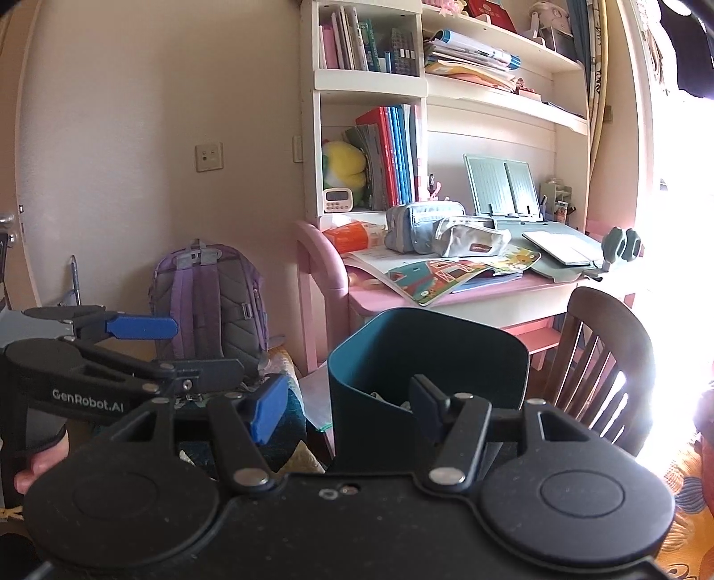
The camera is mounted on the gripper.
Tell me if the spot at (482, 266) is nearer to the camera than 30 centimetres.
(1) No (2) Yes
1
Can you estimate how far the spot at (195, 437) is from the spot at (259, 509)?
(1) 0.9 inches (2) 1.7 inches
2
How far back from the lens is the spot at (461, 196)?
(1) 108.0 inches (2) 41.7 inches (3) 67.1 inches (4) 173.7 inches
2
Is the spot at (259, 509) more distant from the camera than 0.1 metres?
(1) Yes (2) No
2
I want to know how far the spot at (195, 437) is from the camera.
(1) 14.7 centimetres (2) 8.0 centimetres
2
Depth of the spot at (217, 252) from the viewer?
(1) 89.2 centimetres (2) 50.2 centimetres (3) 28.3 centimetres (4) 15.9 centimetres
1
